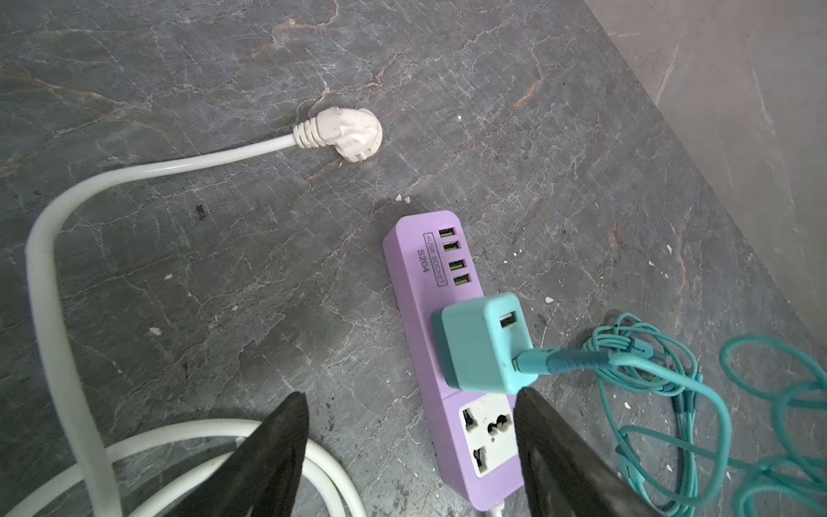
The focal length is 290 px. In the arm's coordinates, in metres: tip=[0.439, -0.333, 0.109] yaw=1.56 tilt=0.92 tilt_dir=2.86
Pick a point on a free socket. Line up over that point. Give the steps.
Free socket: pixel (490, 429)
Spot straight below the gripper: (359, 397)
Error right in the picture: about 0.074 m
Error up in the picture: about -0.017 m
Picture right, in the arm's axes = (cos(yaw), sin(yaw)) = (cos(1.56), sin(1.56)) = (0.011, 1.000)
Picture up, in the arm's axes = (-sin(yaw), cos(yaw)) = (-1.000, 0.011)
Move = error right * picture right + error up * picture up = 0.074 * (0.011, 1.000) + (-0.017) * (-1.000, 0.011) = (0.018, 0.074) m
New position = tip + move = (0.439, -0.333) + (0.018, 0.074) = (0.457, -0.259) m
Length of the move = sqrt(0.018^2 + 0.074^2) = 0.076 m
Lined up already (within 0.02 m)? 0.076 >= 0.02, so no
